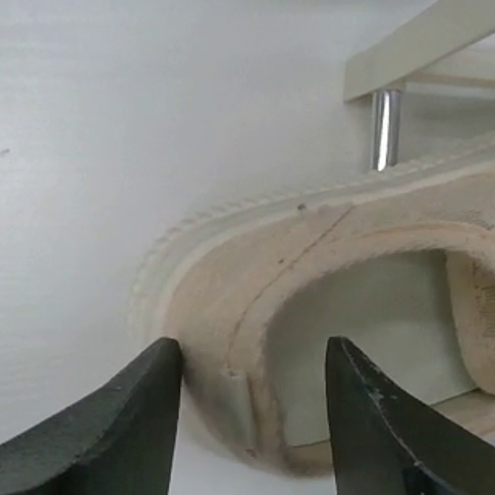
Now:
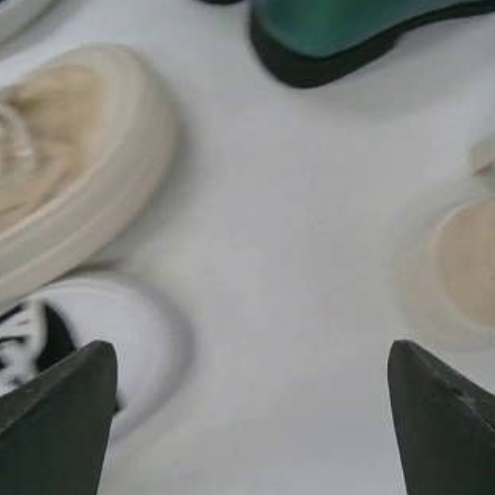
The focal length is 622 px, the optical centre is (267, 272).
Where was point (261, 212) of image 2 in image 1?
[58, 103]
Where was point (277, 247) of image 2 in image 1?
[71, 169]
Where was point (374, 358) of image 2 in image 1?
hidden
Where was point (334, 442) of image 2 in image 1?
hidden
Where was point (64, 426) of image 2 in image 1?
on the gripper
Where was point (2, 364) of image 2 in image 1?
out of view
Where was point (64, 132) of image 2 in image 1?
out of view
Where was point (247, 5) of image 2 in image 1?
out of view
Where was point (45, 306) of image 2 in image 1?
out of view
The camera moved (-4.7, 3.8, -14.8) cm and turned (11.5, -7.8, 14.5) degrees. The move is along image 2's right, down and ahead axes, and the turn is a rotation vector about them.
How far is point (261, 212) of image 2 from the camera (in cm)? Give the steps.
Same point in image 1: (58, 103)
Lens distortion: small
Corrected for the turn = (58, 103) rotated by (-11.5, 7.8, -14.5) degrees = (134, 278)
Shift in x = 134 − 261 = -127 px
Pixels from centre = 134 − 267 = -133 px
Depth = (focal length × move right − pixels from centre × move ahead) ÷ shift = (622 × (-4.7) − (-133) × (-14.8)) ÷ (-127) = (-2923.4 − 1968.4) ÷ (-127) = -4891.8 ÷ (-127) = 38.5 cm
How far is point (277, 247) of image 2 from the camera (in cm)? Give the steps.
Same point in image 1: (71, 169)
Lens distortion: small
Corrected for the turn = (71, 169) rotated by (-11.5, 7.8, -14.5) degrees = (158, 335)
Shift in x = 158 − 277 = -119 px
Pixels from centre = 158 − 267 = -109 px
Depth = (focal length × move right − pixels from centre × move ahead) ÷ shift = (622 × (-4.7) − (-109) × (-14.8)) ÷ (-119) = (-2923.4 − 1613.2) ÷ (-119) = -4536.6 ÷ (-119) = 38.1 cm
